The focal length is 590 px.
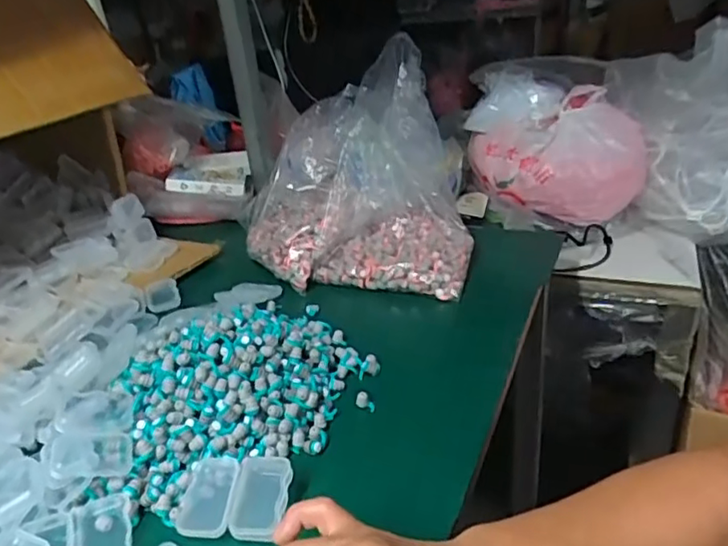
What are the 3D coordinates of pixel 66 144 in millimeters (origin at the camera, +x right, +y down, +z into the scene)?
(-456, -196, 897)

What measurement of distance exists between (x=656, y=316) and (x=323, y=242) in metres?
0.488

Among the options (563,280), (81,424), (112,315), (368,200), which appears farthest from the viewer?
(563,280)

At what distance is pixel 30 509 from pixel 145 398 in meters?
0.112

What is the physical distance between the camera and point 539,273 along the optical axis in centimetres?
88.9

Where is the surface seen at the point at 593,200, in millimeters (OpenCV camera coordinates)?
(474, -150, 1210)

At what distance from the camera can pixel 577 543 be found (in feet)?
1.055

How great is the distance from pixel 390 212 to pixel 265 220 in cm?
19.8

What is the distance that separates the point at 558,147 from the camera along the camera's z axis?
106.3cm

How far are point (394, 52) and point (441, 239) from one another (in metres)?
0.233

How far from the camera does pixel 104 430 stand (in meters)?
0.469

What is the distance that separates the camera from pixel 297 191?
748 millimetres

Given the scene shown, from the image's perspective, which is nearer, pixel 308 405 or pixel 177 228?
pixel 308 405

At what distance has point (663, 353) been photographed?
2.788 feet

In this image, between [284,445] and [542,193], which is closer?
[284,445]

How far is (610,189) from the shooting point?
1.201m

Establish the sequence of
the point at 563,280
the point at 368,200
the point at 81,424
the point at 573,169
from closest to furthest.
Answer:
the point at 81,424
the point at 368,200
the point at 563,280
the point at 573,169

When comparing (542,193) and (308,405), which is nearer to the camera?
(308,405)

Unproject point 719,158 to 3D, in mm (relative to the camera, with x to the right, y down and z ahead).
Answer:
(532, -171, 876)

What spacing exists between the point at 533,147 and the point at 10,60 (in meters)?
0.802

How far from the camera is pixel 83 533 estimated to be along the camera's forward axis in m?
0.422

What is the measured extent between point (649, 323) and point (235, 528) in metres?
0.674

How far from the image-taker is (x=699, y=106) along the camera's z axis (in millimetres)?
928
